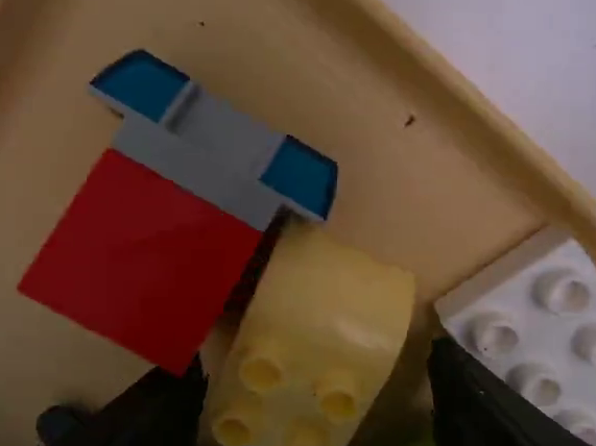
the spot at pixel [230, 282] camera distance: 7.5 cm
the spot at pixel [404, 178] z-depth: 8.7 cm
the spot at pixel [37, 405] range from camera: 12.2 cm
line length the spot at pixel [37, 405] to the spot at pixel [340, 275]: 10.4 cm
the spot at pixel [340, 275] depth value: 8.1 cm
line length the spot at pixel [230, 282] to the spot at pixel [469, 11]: 7.0 cm
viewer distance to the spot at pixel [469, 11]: 7.8 cm
